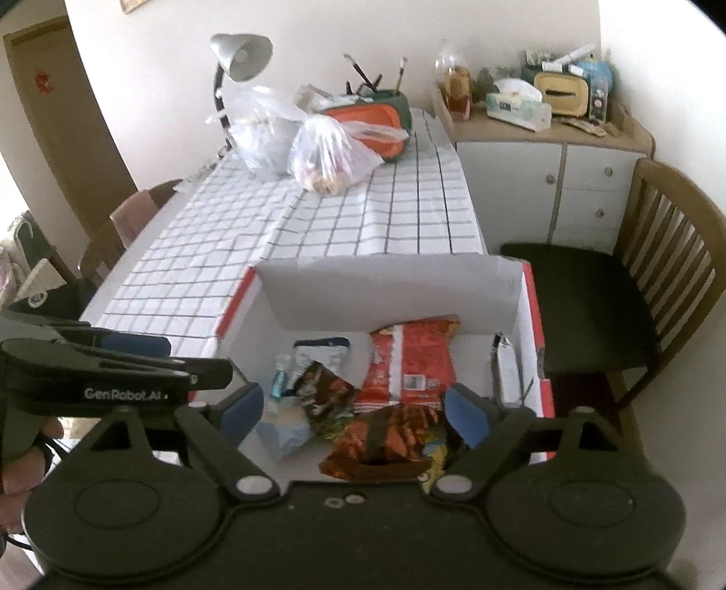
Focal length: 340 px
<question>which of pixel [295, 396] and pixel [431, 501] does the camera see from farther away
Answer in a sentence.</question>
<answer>My answer is pixel [295, 396].</answer>
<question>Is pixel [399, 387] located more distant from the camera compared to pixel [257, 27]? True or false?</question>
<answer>False</answer>
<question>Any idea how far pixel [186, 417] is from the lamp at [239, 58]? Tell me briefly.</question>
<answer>About 844 millimetres, straight-line.</answer>
